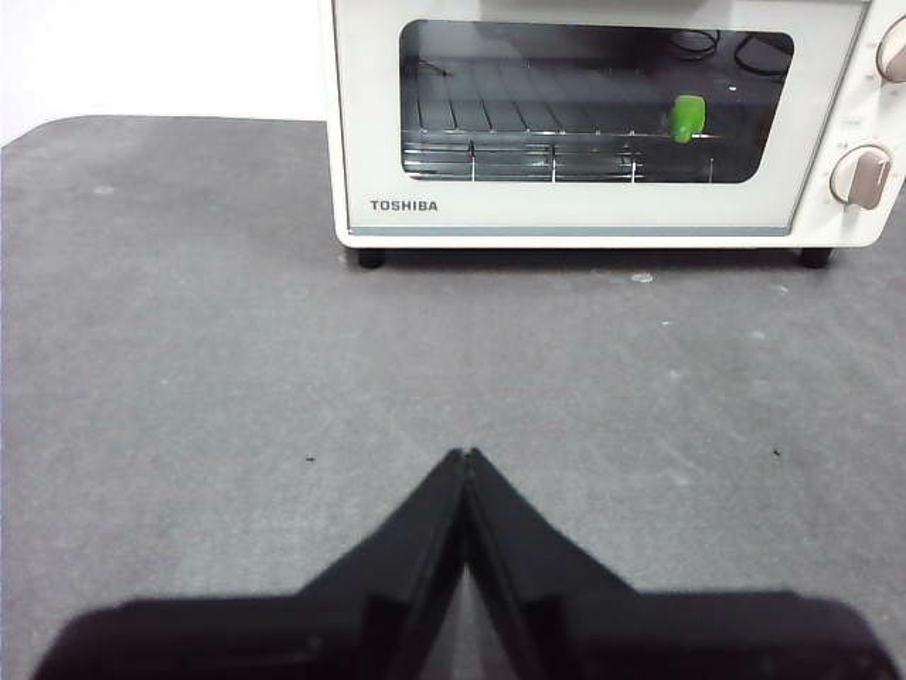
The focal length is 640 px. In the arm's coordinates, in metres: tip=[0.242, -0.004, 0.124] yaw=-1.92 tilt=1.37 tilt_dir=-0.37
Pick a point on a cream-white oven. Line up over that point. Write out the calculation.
Cream-white oven: pixel (797, 102)
Going straight down, the gripper lands: below the image
Error right in the image: about 0.197 m
Error up in the image: about 0.307 m
Image right, in the arm's axes = (cos(yaw), sin(yaw)) = (cos(-1.92), sin(-1.92)) = (-0.342, -0.940)
Image up, in the arm's axes = (-sin(yaw), cos(yaw)) = (0.940, -0.342)
Move = error right * image right + error up * image up = 0.197 * (-0.342, -0.940) + 0.307 * (0.940, -0.342) = (0.221, -0.290) m
Goal = tip + move = (0.242, -0.004) + (0.221, -0.290) = (0.463, -0.294) m
Distance to move = sqrt(0.221^2 + (-0.290)^2) = 0.365 m
Lined up already (within 0.02 m)? 0.365 >= 0.02, so no
